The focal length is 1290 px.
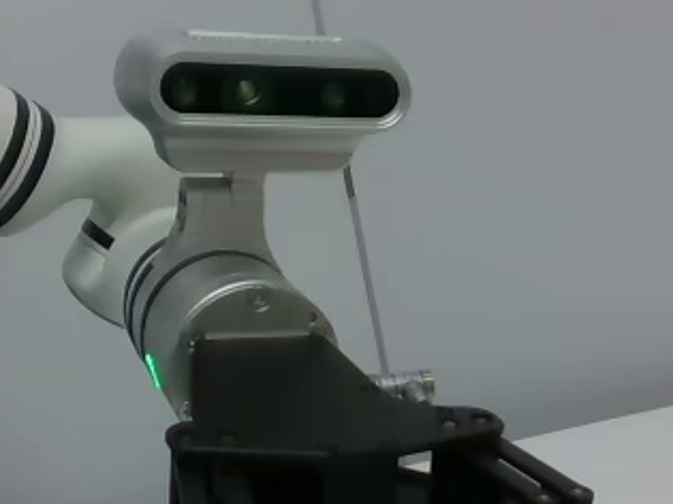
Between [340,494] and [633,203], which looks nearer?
[340,494]

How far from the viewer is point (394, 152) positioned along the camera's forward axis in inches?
33.13

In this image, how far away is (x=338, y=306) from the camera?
85.3 centimetres

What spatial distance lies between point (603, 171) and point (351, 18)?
0.654 feet

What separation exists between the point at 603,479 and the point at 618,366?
141 mm

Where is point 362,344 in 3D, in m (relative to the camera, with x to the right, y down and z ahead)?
(0.017, 0.062, 0.859)

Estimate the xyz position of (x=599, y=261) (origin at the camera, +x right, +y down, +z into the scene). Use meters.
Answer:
(0.177, 0.007, 0.880)

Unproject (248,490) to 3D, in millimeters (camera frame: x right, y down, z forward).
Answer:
(-24, 65, 351)

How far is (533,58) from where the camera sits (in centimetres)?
84.9

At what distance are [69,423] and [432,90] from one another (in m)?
0.320

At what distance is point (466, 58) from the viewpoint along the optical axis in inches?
33.08

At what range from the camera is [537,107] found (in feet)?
2.804

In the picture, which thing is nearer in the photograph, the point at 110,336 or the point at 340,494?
the point at 340,494

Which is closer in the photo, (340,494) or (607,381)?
(340,494)

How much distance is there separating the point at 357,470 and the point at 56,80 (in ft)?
1.647

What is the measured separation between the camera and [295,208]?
836 millimetres

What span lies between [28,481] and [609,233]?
41.9 centimetres

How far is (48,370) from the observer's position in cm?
83.1

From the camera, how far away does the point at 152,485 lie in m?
0.853

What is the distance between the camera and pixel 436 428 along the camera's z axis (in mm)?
372

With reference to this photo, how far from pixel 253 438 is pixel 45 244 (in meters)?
0.488
